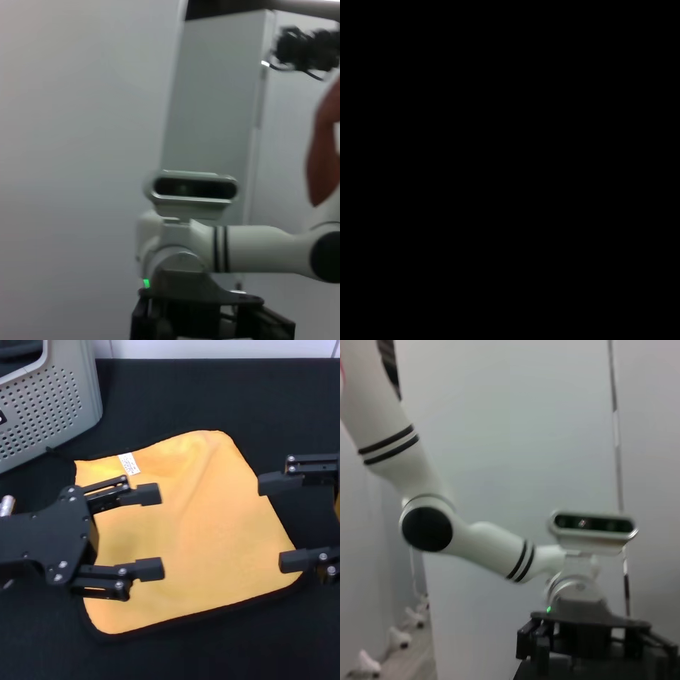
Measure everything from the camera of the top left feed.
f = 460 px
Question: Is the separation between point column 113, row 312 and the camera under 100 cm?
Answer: yes

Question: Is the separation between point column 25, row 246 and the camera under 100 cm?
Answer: yes

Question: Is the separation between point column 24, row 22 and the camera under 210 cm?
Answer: yes

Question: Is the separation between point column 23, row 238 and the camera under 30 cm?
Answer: no

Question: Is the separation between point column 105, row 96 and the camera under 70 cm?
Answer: no

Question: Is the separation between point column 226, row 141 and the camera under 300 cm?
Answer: yes

